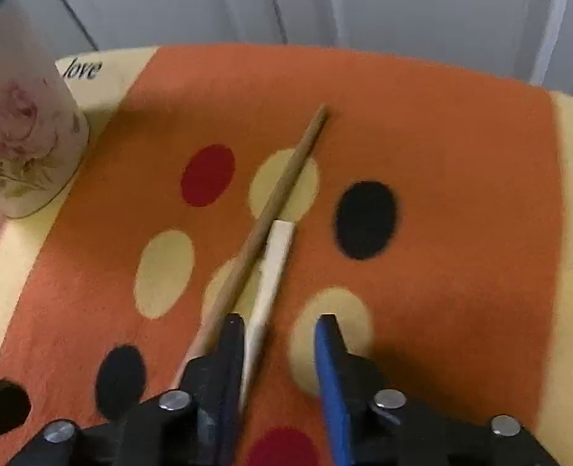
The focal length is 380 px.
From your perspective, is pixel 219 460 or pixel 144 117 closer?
pixel 219 460

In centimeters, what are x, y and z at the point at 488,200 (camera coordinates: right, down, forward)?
(8.8, -1.4, 15.0)

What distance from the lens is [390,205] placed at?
159mm

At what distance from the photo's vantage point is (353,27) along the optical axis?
0.475 meters

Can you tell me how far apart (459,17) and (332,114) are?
351 millimetres

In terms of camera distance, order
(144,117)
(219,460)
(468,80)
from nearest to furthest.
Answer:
(219,460)
(468,80)
(144,117)

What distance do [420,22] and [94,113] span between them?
41.0 cm

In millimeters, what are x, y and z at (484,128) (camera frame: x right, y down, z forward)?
(98, -51, 166)

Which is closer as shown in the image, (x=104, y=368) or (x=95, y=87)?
(x=104, y=368)

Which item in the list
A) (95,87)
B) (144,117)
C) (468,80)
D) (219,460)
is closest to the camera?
(219,460)

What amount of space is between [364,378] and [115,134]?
20.3 cm

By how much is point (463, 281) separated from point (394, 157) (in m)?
0.065

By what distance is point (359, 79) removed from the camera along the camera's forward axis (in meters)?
0.195

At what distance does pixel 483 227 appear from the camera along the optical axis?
146 millimetres

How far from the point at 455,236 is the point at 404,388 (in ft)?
0.210

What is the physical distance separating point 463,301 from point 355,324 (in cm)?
4.4

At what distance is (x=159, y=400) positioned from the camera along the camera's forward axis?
0.078 metres

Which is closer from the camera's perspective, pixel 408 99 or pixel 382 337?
pixel 382 337

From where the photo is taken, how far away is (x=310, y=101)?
19.4 cm

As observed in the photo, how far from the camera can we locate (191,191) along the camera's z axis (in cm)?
18.4

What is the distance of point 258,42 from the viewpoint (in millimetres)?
563

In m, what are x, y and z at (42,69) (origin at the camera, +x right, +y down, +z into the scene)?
(-0.135, -0.091, 0.167)

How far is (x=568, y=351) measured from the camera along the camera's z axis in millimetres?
115
